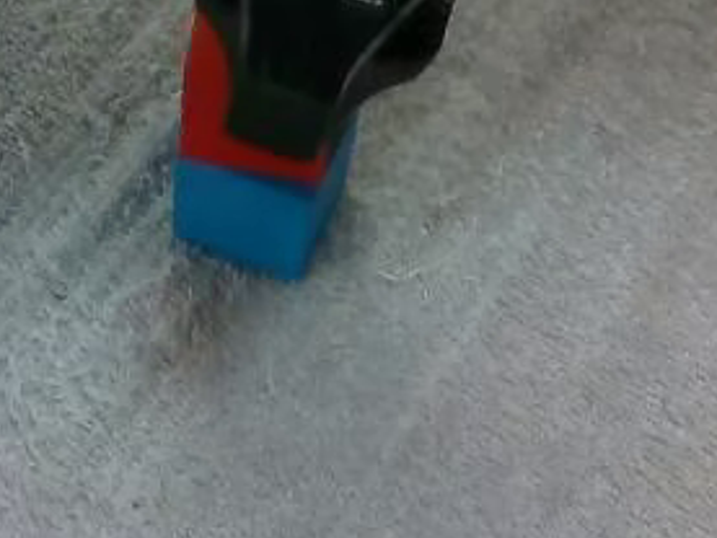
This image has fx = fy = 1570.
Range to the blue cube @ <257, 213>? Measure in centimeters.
43.0

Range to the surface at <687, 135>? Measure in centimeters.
50.1

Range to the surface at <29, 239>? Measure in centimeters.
45.5

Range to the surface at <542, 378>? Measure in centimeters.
44.7

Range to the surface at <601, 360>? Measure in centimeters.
45.3

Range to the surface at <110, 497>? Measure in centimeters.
41.4

